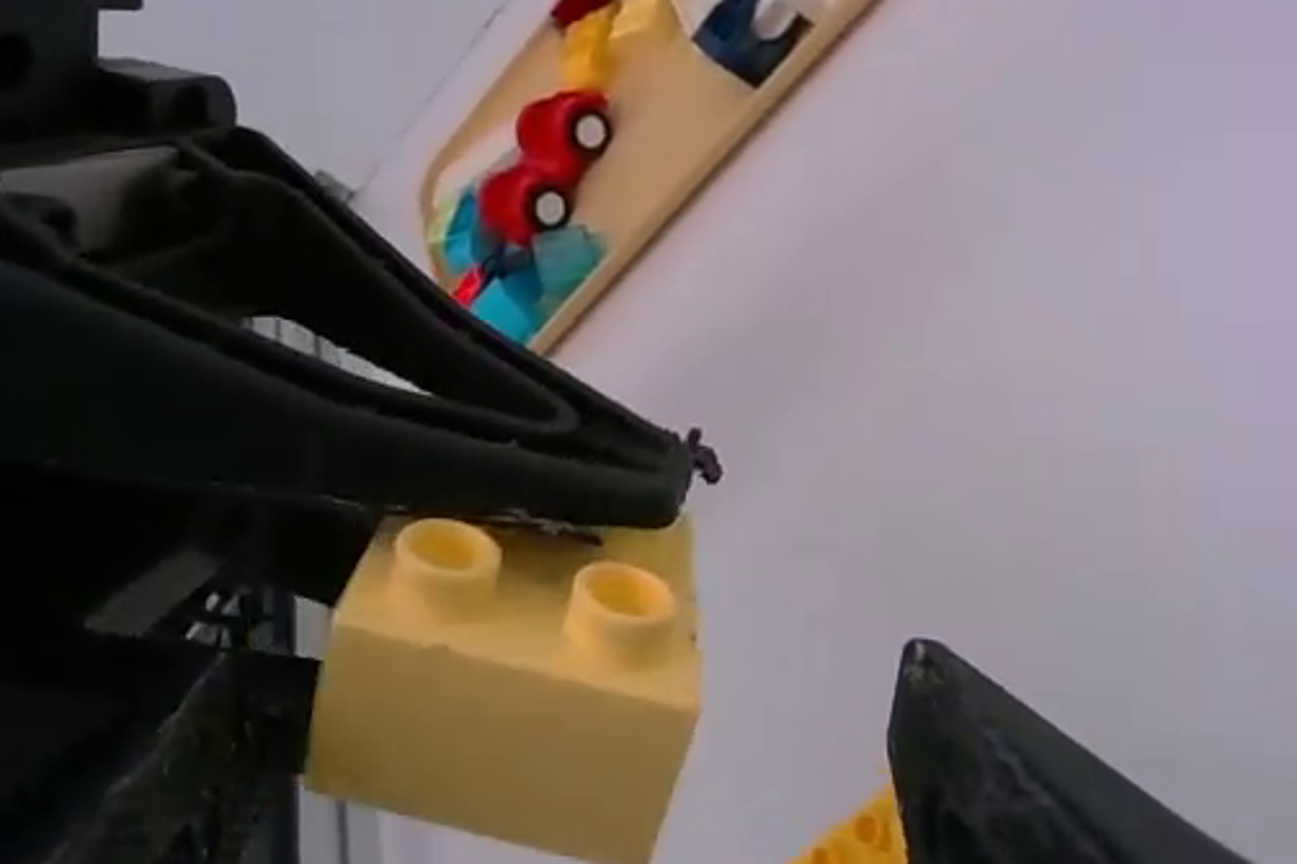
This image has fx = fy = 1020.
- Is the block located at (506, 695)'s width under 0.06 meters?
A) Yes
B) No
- A)
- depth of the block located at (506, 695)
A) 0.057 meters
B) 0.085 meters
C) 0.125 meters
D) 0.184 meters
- B)
